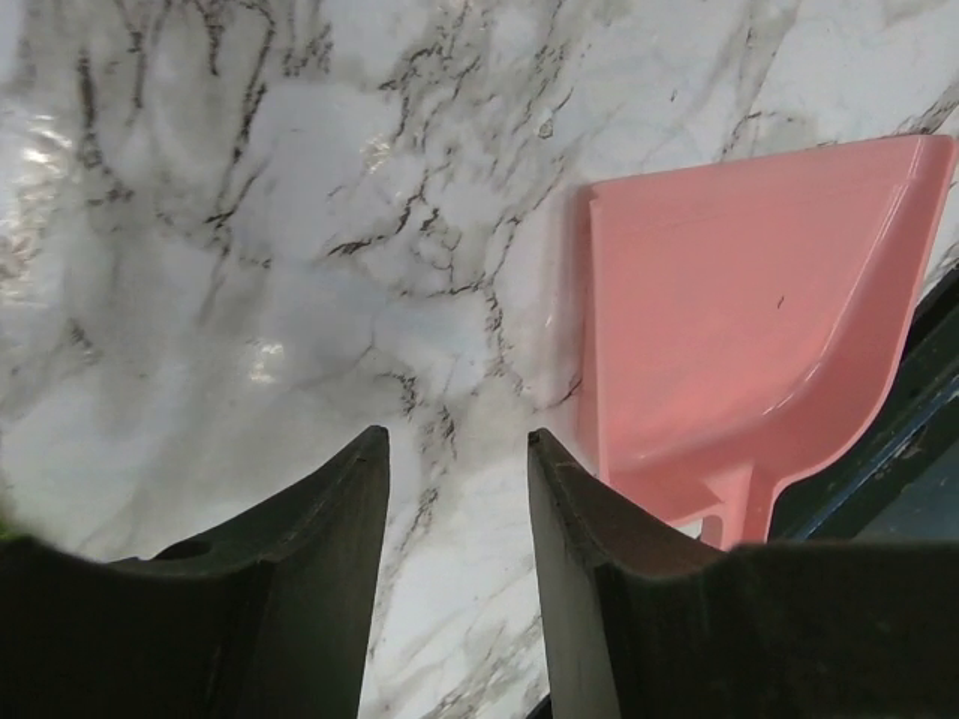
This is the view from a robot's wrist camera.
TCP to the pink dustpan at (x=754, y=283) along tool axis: 7.5 cm
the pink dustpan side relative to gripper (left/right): Right
